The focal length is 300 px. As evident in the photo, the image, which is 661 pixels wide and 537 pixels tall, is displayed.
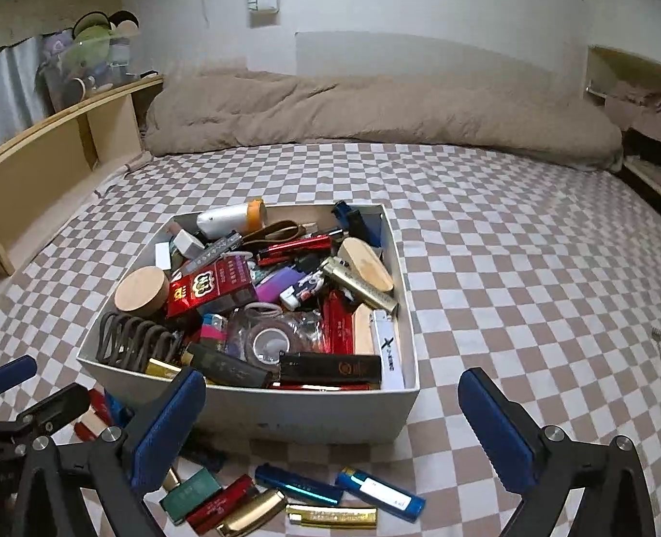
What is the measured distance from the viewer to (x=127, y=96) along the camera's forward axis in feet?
2.440

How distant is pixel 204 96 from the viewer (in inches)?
33.12

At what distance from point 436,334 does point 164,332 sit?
0.978 ft

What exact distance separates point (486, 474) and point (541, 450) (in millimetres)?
225

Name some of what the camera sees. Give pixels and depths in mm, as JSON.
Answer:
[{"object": "red packet", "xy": [210, 288], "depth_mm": 260}, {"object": "soft checked bed", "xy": [524, 266], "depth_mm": 432}, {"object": "flat gold bar", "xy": [331, 515], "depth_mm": 184}, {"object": "round wooden lid", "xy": [143, 292], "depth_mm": 263}, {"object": "red lighter", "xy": [222, 505], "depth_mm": 187}, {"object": "green lighter", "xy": [191, 495], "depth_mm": 190}]

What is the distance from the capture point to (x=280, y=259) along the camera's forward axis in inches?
12.20

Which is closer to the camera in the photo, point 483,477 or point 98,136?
point 483,477

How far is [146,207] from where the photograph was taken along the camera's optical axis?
0.623m

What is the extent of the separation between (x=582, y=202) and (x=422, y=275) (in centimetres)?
65.1

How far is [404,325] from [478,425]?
158 millimetres

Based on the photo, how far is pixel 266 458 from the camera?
0.772 ft

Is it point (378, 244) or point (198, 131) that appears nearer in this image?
point (378, 244)

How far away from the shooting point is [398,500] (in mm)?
190

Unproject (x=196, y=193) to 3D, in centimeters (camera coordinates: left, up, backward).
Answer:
(32.8, 18.8, -66.8)

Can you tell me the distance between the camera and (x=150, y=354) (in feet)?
0.722

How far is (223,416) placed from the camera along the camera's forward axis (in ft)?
0.705

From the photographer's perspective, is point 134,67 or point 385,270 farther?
point 134,67

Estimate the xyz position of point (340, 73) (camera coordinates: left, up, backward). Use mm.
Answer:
(-39, 786, -1013)
